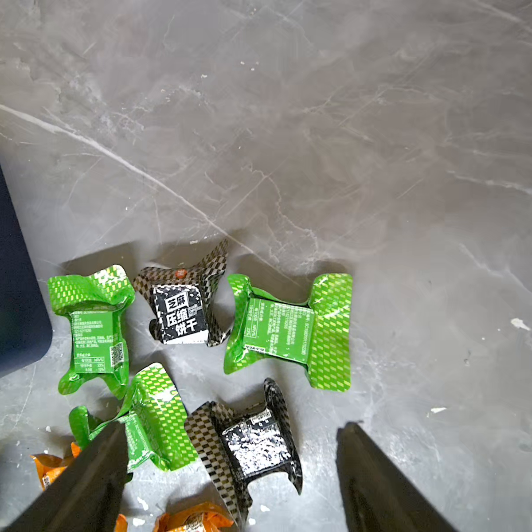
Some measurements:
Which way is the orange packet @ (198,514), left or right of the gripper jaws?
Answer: Left
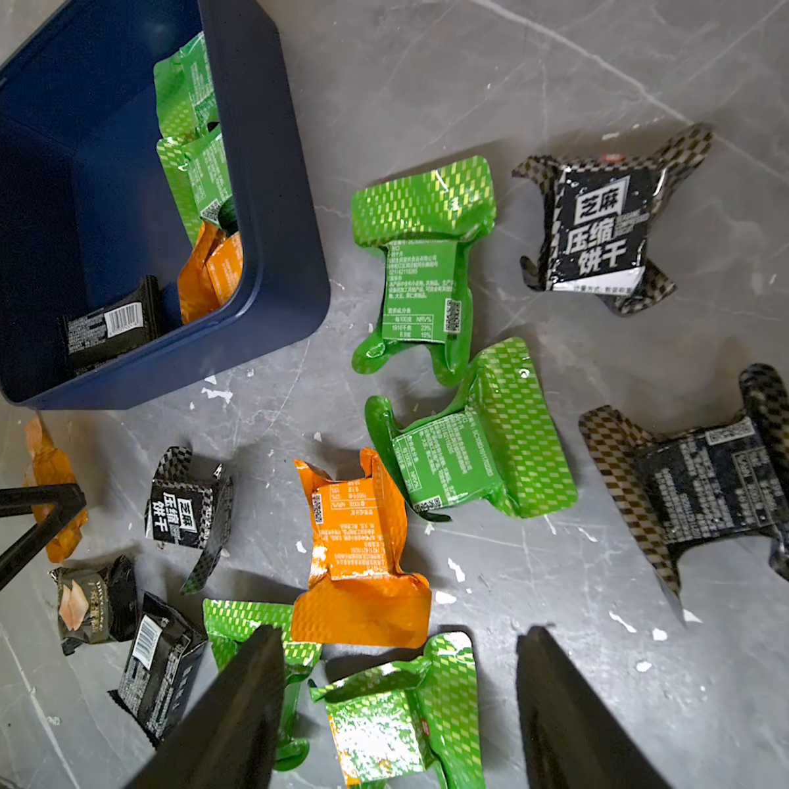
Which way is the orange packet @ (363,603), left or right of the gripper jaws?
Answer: Left
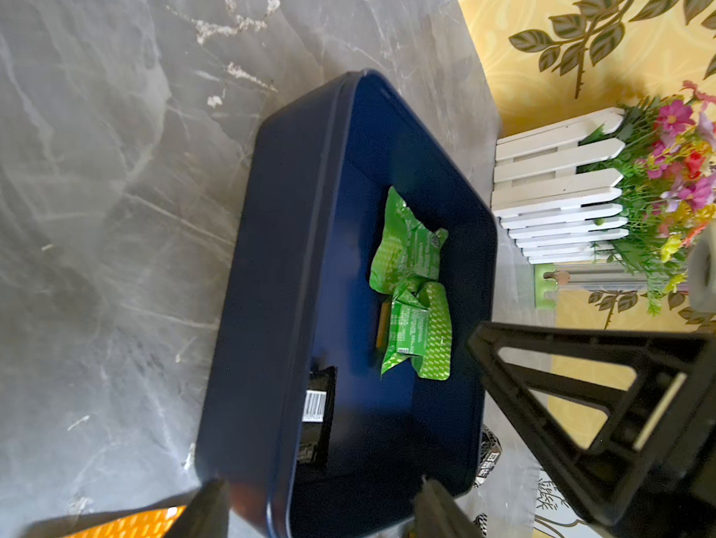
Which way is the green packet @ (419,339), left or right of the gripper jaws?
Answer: Right
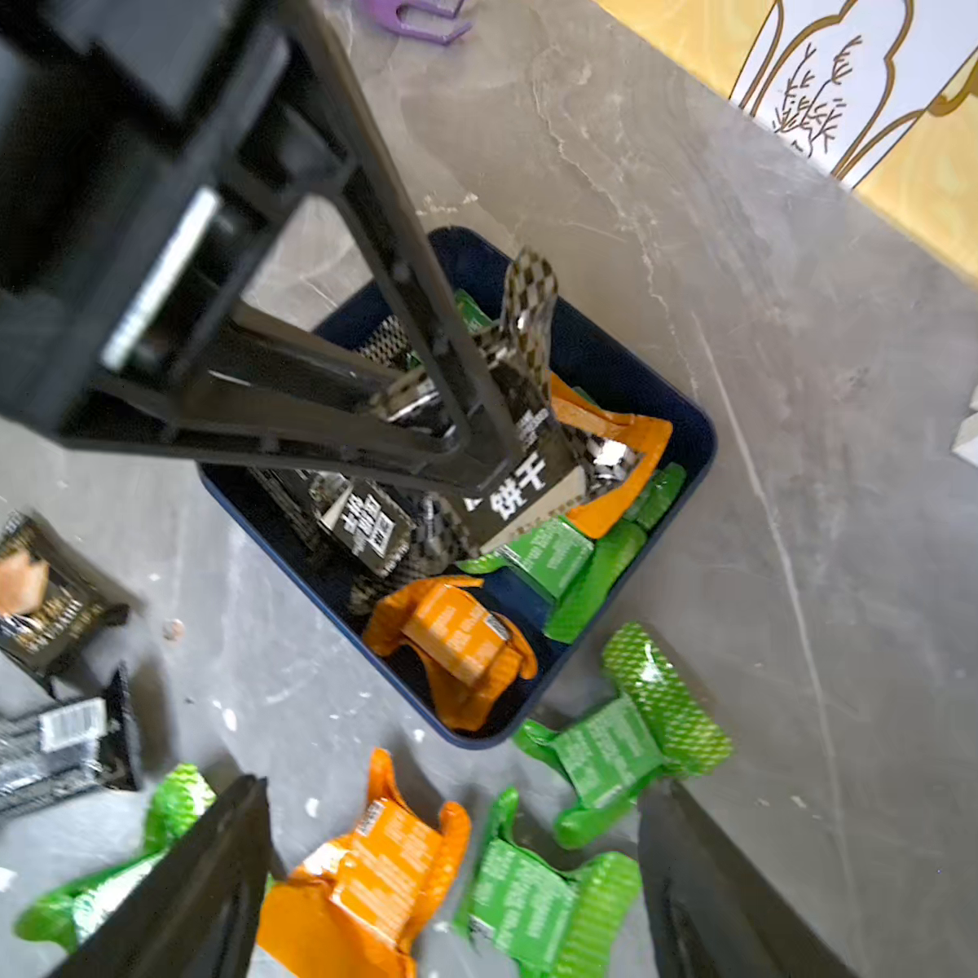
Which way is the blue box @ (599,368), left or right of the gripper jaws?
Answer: Right
